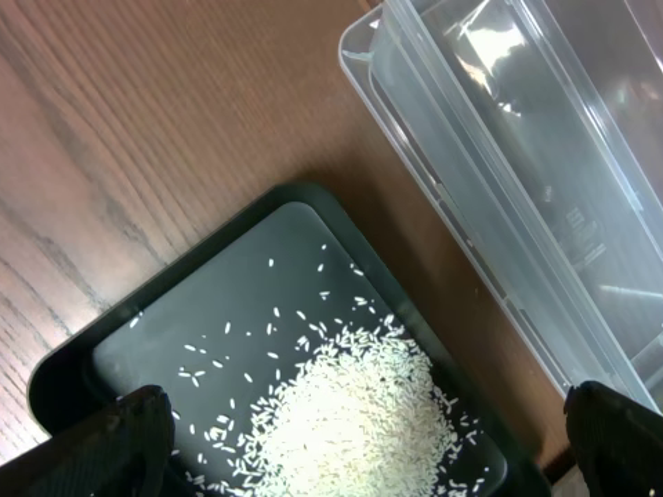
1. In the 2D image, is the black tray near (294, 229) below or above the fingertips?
above
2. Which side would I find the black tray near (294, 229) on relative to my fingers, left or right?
left
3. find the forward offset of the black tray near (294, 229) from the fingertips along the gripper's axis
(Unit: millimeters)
184
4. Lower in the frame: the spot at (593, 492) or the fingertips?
the spot at (593, 492)
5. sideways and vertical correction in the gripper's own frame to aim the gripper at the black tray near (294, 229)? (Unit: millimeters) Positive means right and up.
-44, -39
